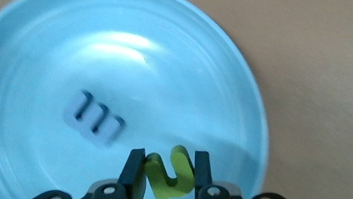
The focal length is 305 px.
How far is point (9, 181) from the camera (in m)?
0.21
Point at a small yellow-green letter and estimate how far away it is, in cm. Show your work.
Location: (167, 179)
Edges: (148, 180), (192, 167)
Span in the image = √((192 - 148)² + (180 - 167)²) = 46 px
True span ≈ 2.3 cm
Depth = focal length · true span / span in the image = 305 · 2.3 / 46 = 15.2 cm
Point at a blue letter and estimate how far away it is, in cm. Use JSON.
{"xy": [94, 121], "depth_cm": 20.0}
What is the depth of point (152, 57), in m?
0.20
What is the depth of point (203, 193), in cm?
11.7
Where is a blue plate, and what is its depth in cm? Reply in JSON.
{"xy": [170, 68], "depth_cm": 20.0}
